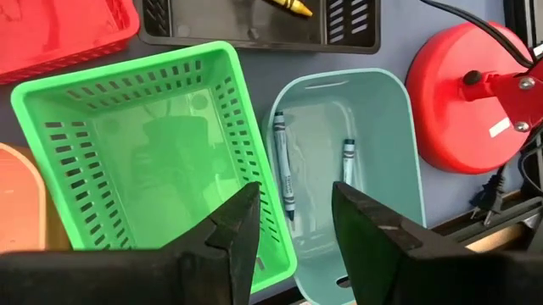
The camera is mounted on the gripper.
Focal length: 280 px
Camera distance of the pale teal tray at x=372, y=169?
23.7 centimetres
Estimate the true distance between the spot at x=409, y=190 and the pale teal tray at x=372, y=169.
3.7 centimetres
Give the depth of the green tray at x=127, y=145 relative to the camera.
19.6 centimetres
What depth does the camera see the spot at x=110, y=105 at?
18.4 centimetres
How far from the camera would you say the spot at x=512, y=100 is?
21.9 centimetres
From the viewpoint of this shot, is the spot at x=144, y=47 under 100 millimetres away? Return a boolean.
false
